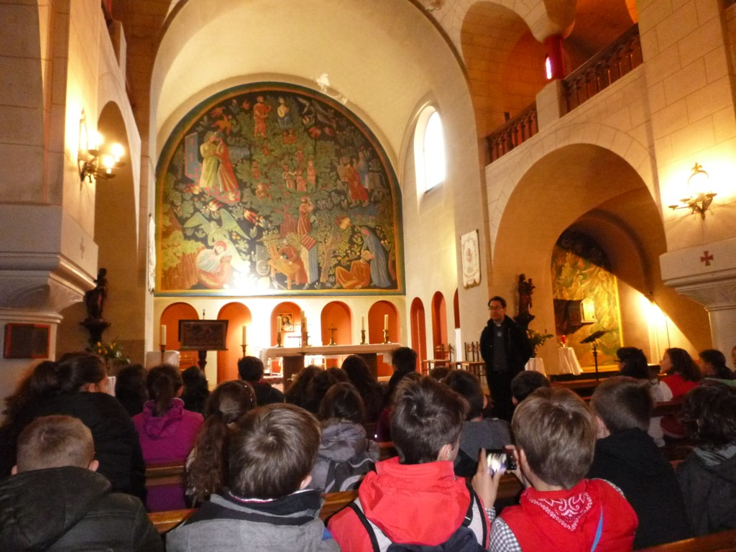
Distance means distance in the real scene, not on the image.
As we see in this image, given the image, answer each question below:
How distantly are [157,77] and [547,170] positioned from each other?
22.7 feet

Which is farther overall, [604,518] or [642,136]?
[642,136]

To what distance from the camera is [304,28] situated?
1360cm

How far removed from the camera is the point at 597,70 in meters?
7.53

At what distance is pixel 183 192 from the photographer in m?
14.5

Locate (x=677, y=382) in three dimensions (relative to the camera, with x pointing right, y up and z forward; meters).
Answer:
(2.66, -0.92, 4.60)

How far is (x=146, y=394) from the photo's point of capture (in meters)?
4.02

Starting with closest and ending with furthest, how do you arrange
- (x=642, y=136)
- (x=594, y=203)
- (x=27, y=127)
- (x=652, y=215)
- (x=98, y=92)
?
1. (x=27, y=127)
2. (x=98, y=92)
3. (x=642, y=136)
4. (x=594, y=203)
5. (x=652, y=215)

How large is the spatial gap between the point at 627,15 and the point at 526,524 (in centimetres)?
1310

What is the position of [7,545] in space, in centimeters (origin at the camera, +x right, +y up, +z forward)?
(-88, -66, 130)

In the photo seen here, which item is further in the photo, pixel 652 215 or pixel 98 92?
pixel 652 215

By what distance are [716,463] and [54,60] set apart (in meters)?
4.84

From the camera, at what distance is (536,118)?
8805 millimetres

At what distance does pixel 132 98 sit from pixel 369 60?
25.1 ft

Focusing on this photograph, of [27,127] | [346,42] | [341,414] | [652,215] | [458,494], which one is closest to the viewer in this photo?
[458,494]

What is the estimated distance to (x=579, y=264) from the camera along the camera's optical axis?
1233 cm

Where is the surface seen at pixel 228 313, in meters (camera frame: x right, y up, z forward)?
(-3.82, -1.02, 14.69)

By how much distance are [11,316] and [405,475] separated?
140 inches

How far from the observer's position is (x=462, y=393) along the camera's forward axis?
3006 mm

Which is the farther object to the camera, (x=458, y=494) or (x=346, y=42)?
(x=346, y=42)

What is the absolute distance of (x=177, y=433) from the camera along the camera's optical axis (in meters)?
3.14

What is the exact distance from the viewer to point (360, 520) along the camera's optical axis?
151cm

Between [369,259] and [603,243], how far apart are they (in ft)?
20.7
